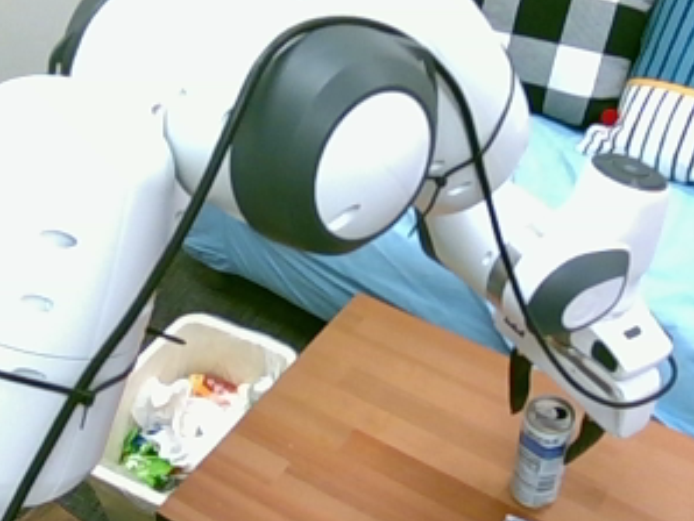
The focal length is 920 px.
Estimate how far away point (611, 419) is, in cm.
88.4
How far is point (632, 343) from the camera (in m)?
0.836
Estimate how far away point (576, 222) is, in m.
0.750
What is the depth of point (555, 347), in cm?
92.1
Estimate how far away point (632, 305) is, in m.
0.843
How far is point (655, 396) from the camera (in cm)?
86.3
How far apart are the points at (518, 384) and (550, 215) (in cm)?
29.2
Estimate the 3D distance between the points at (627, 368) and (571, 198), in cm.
16.8
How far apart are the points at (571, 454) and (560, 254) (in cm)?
30.7
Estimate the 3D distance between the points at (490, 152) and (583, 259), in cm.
22.2
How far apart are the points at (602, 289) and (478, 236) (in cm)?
11.1
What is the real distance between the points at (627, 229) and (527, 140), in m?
0.226
